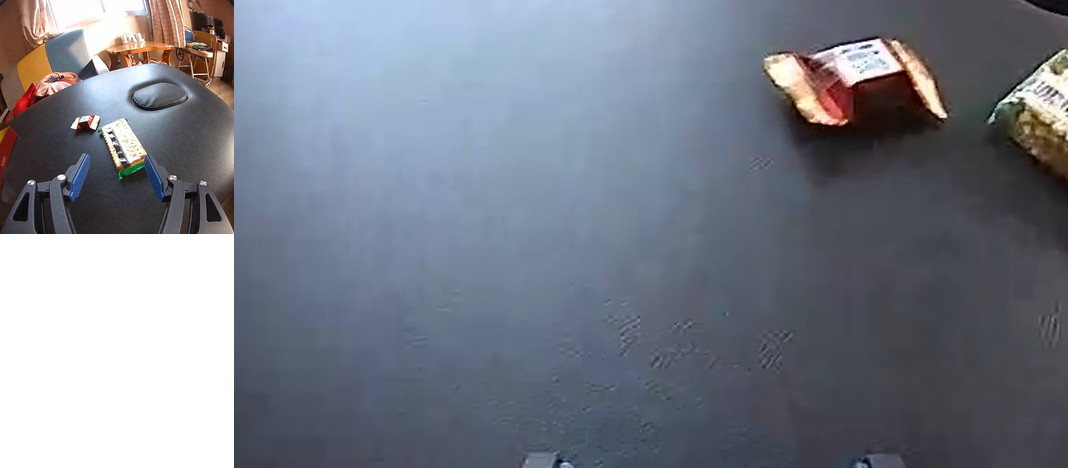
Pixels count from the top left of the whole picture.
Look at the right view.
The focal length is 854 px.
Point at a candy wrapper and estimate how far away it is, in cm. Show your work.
Pixel: (853, 80)
Edge pixels: (848, 43), (860, 129)
Apparent size = sqrt((860 - 848)^2 + (129 - 43)^2) = 87 px
Actual size: about 3.1 cm
Depth = focal length * actual size / apparent size = 854 * 3.1 / 87 = 30.4 cm
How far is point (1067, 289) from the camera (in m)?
0.261
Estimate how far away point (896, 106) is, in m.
0.295
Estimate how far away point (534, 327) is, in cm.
24.3
